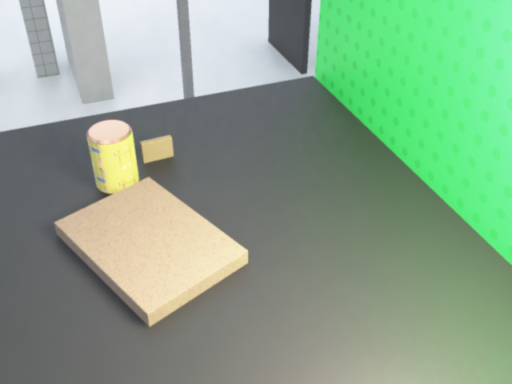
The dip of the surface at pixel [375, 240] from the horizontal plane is 0 degrees.
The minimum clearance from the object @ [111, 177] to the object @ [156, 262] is 1.5 centimetres.
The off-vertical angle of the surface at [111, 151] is 0 degrees.
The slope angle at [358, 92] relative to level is 90 degrees.
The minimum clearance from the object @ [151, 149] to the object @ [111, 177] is 3.5 centimetres.
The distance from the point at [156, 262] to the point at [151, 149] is 29.7 centimetres.
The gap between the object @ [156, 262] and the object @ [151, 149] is 8.0 centimetres.
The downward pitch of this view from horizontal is 37 degrees.
